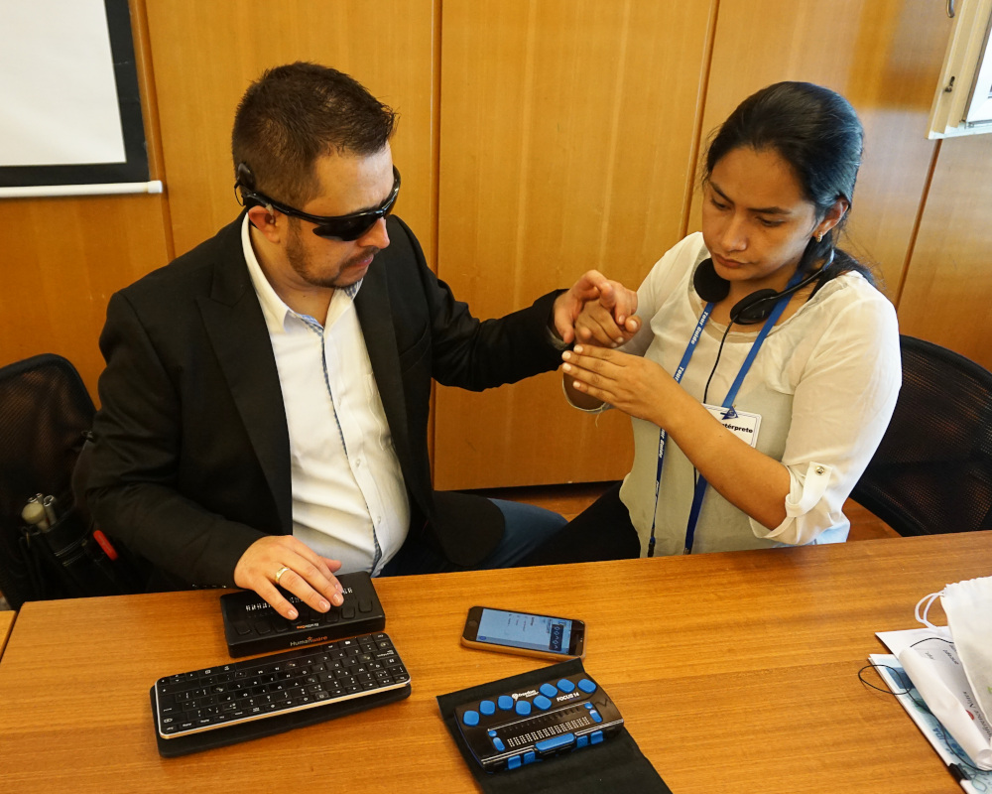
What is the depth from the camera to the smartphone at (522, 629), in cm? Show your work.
Edges: (465, 625), (584, 642)
Physical size parallel to the image plane ≈ 16.8 cm
Apparent size = √((584 - 465)² + (642 - 625)²) = 120 px
Focal length ≈ 770 px
Distance from the camera = focal length · physical size / apparent size = 770 · 16.8 / 120 = 107.8 cm
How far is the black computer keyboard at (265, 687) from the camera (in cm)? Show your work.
Edges: (154, 719), (404, 667)
Physical size parallel to the image plane ≈ 31.6 cm
Apparent size = √((404 - 154)² + (719 - 667)²) = 255 px
Distance from the camera = focal length · physical size / apparent size = 770 · 31.6 / 255 = 95.4 cm
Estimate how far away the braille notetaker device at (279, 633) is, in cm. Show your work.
Edges: (224, 628), (379, 599)
Physical size parallel to the image plane ≈ 21.6 cm
Apparent size = √((379 - 224)² + (628 - 599)²) = 158 px
Distance from the camera = focal length · physical size / apparent size = 770 · 21.6 / 158 = 105.3 cm
